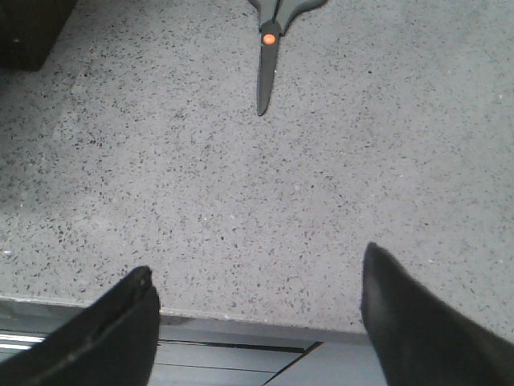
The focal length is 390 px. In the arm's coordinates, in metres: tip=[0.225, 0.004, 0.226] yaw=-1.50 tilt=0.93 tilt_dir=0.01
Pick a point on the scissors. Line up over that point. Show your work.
Scissors: at (277, 14)
Where the gripper would land: (249, 361)
Gap right in the image: about 0.027 m
Gap up in the image: about 0.288 m
Image right, in the arm's axes = (cos(yaw), sin(yaw)) = (cos(-1.50), sin(-1.50)) = (0.071, -0.997)
Image up, in the arm's axes = (-sin(yaw), cos(yaw)) = (0.997, 0.071)
Move = gap right * image right + gap up * image up = 0.027 * (0.071, -0.997) + 0.288 * (0.997, 0.071) = (0.289, -0.006) m
Goal = tip + move = (0.225, 0.004) + (0.289, -0.006) = (0.514, -0.002) m
Length of the move = sqrt(0.289^2 + (-0.006)^2) = 0.289 m
Lined up before moving (within 0.02 m)? 0.289 >= 0.02, so no
